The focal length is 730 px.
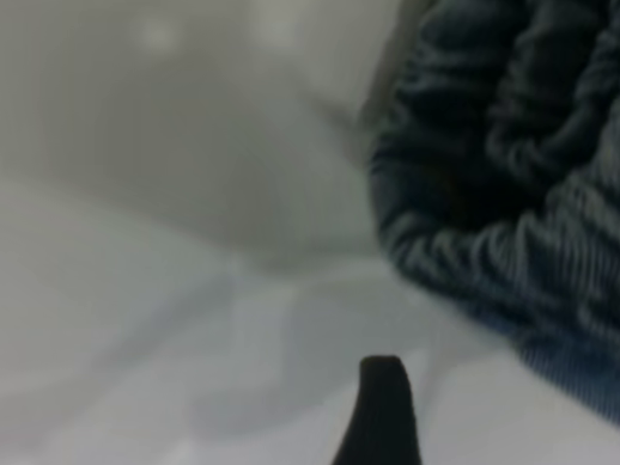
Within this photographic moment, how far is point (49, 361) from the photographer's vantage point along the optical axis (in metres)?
0.200

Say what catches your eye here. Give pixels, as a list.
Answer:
- ruffled band (532, 161)

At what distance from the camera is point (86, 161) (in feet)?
0.629

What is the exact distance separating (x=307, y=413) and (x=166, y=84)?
0.109 m

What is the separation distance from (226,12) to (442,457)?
16.1 cm

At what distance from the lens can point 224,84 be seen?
19.9 cm

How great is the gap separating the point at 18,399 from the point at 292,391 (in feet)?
0.256

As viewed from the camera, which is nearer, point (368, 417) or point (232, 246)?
point (368, 417)

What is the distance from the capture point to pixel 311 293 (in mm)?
220

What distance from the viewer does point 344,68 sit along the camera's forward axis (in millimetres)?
207

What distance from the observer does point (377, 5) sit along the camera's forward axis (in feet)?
0.673

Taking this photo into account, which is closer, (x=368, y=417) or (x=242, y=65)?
(x=368, y=417)

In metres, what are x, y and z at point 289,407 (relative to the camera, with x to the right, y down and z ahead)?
(-0.006, 0.054, 0.227)

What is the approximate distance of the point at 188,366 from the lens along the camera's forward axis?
0.212 m

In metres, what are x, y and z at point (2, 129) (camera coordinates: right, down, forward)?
(-0.076, -0.026, 0.184)

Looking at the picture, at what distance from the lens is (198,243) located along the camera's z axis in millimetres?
205

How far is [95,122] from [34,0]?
0.032 metres
